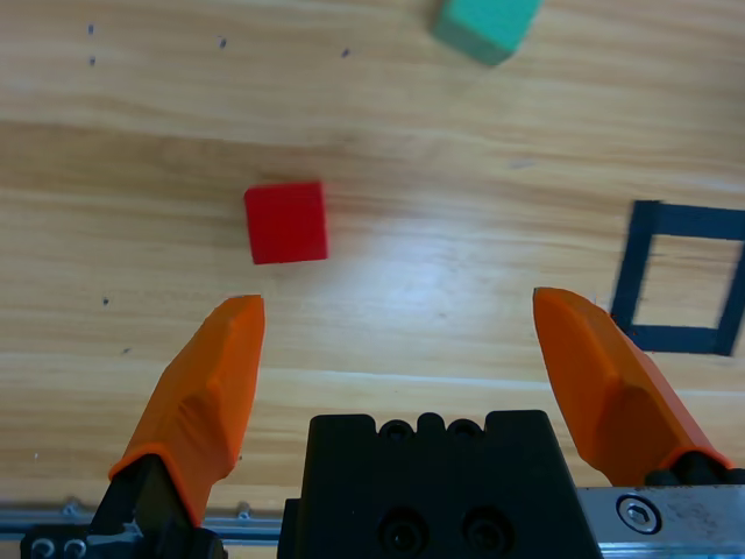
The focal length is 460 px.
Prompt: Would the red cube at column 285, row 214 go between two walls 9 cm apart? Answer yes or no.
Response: Yes.

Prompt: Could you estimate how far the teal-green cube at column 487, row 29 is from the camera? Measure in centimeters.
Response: Estimated at 22 cm.

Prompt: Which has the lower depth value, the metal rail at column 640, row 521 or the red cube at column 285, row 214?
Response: The closer one is the metal rail.

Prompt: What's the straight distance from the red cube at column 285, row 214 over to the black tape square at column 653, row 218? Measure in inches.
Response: Approximately 9 in.

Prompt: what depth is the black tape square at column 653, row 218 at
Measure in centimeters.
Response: About 29 cm from the camera.

